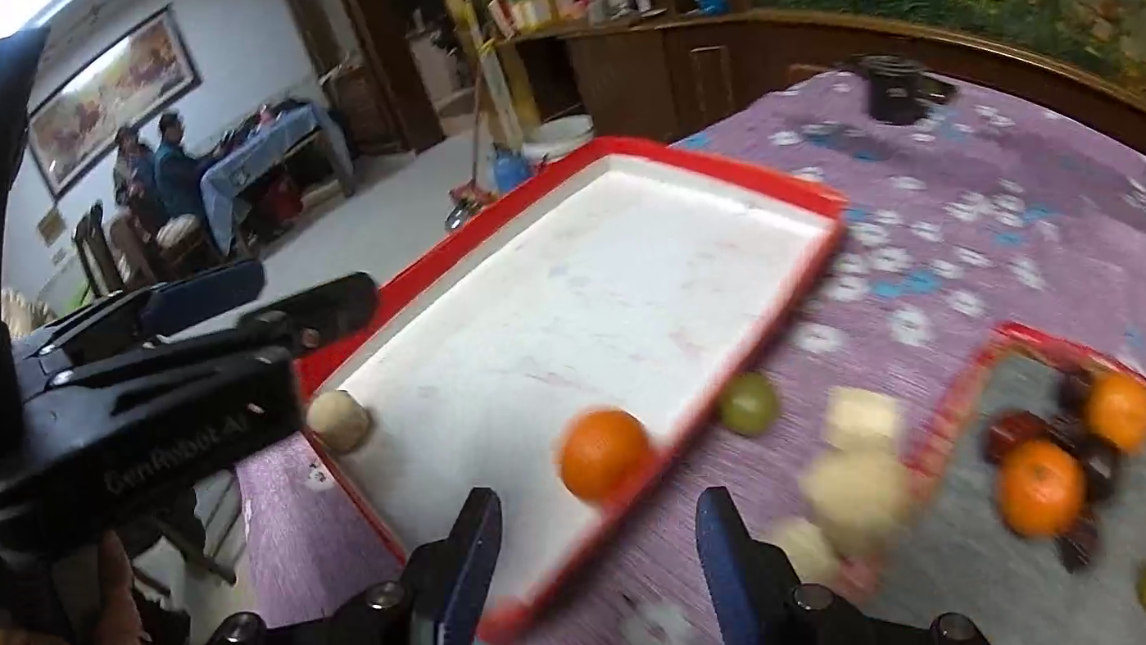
Q1. the orange seen at (606, 454), width
A1. roughly 0.035 metres

Q2. distance from camera to the green fruit seen at (749, 402)?
A2. roughly 0.195 metres

Q3. Say the depth of the orange seen at (606, 454).
A3. roughly 0.175 metres

